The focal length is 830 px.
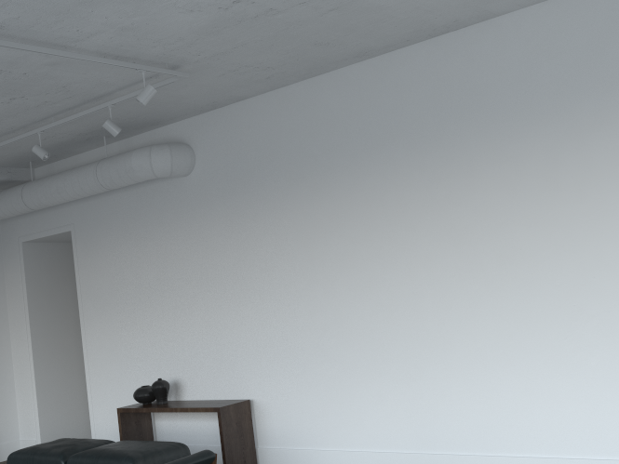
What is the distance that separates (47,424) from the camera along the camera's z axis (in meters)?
9.32

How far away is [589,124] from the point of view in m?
5.39

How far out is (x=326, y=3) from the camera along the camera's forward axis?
16.5 feet

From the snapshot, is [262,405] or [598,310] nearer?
[598,310]

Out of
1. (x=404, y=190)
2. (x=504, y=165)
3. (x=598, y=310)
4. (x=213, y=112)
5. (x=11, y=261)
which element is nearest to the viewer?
(x=598, y=310)

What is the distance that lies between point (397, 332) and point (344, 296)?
552 mm

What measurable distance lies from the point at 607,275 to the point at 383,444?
218 cm

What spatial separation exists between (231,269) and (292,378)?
1.14 meters

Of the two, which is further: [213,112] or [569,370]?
[213,112]

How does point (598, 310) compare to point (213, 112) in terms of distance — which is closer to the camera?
point (598, 310)

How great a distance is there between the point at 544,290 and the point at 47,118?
14.1 feet

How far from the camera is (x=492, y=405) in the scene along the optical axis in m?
5.84

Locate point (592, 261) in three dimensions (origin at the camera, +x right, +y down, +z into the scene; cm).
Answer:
(183, 19, 539)

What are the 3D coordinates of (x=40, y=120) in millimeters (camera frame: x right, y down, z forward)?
(-2311, -960, 7029)

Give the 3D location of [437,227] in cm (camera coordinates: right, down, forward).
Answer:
(94, -3, 608)

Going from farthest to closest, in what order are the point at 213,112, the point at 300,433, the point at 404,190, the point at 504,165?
the point at 213,112 → the point at 300,433 → the point at 404,190 → the point at 504,165

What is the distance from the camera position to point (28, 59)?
5.38 m

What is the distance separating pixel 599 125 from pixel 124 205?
187 inches

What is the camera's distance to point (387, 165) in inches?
249

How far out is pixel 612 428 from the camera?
17.5ft

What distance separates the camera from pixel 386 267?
636 cm

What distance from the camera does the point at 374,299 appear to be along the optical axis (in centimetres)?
643

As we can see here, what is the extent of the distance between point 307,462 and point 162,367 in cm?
188
